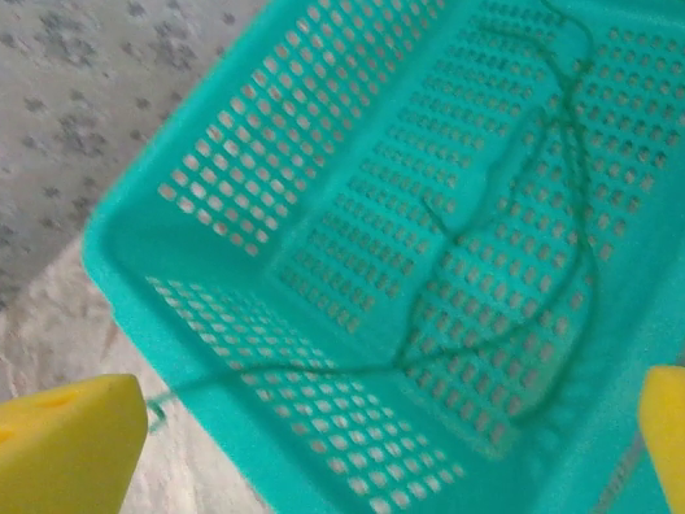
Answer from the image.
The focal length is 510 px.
measured fingertip distance to the teal basket at pixel (279,227):
10.1 inches
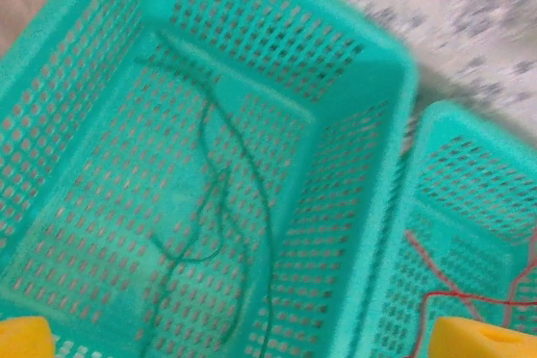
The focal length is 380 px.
measured fingertip distance to the teal basket at pixel (163,179):
10.1 inches
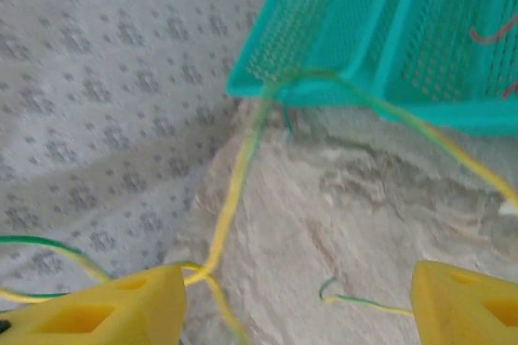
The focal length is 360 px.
measured fingertip distance to the teal basket at pixel (382,1):
13.0 inches
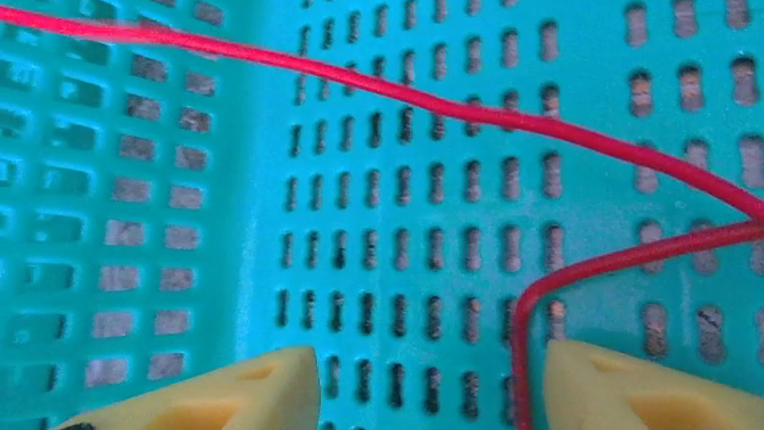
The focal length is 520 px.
measured fingertip distance to the teal basket at pixel (207,214):
3.2 inches
